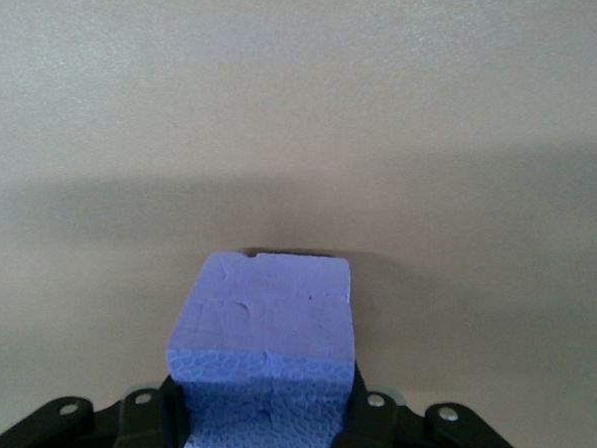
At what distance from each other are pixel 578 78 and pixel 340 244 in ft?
0.371

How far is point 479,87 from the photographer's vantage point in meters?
0.154

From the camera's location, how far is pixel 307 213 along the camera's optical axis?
173 mm

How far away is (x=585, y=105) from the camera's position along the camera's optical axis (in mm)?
153

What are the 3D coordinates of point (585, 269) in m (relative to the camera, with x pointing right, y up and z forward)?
(0.127, -0.020, 0.172)

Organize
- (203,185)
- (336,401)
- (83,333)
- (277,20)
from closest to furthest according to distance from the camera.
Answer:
1. (336,401)
2. (277,20)
3. (203,185)
4. (83,333)

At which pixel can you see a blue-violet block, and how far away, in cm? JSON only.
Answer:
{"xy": [264, 340], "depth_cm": 12.1}

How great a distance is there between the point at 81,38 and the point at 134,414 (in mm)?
145

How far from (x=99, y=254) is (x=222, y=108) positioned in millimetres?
93

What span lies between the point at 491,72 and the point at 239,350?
0.456ft

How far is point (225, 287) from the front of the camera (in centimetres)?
14.5

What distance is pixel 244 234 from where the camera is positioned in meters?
0.178

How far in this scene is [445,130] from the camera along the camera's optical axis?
0.159 meters

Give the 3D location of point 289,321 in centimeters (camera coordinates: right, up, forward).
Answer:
(-0.3, -3.3, 13.0)

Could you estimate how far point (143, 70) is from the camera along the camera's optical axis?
16.0 centimetres

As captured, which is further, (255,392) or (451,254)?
(451,254)

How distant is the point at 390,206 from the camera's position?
0.557 feet

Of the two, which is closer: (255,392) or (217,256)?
(255,392)
